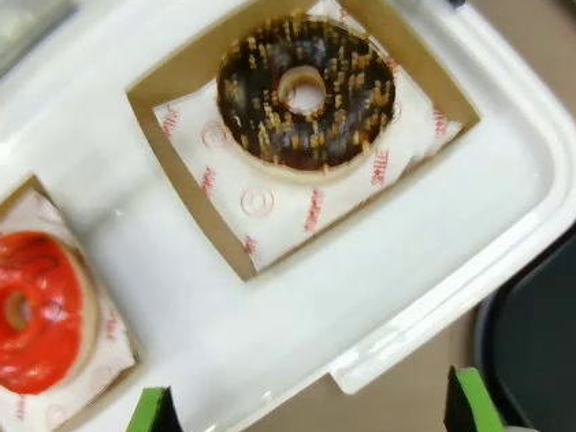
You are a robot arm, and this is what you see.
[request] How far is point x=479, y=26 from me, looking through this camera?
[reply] Point x=479, y=26 lies at roughly 0.253 m from the camera.
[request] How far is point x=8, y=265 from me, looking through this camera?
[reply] Point x=8, y=265 lies at roughly 0.248 m from the camera.
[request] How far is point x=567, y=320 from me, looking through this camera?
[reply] Point x=567, y=320 lies at roughly 0.238 m from the camera.
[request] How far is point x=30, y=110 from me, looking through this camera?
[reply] Point x=30, y=110 lies at roughly 0.311 m from the camera.
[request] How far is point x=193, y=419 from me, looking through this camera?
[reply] Point x=193, y=419 lies at roughly 0.254 m from the camera.
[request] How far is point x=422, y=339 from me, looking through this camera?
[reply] Point x=422, y=339 lies at roughly 0.230 m from the camera.
